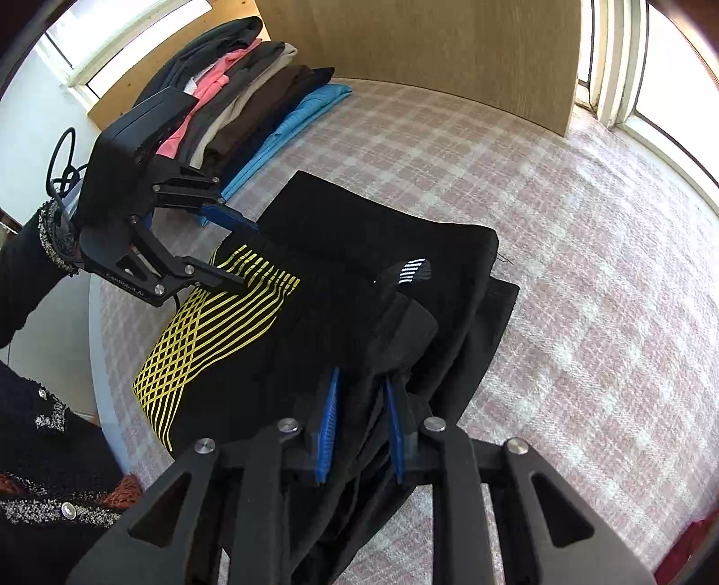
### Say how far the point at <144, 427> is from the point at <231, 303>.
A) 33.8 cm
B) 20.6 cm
B

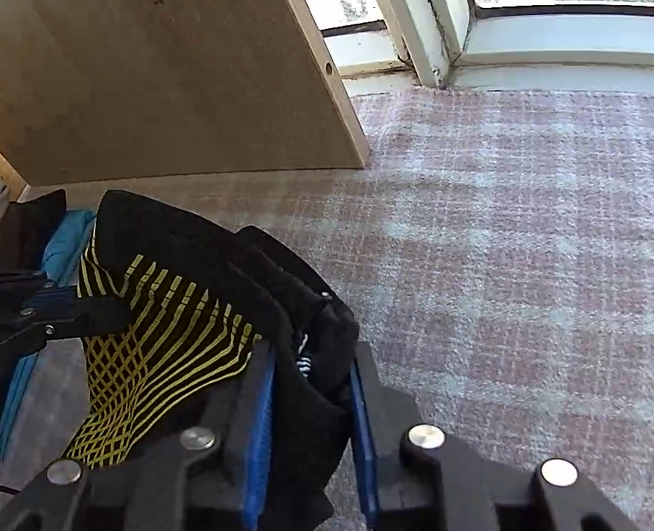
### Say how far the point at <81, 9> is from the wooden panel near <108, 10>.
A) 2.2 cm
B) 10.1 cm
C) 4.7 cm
A

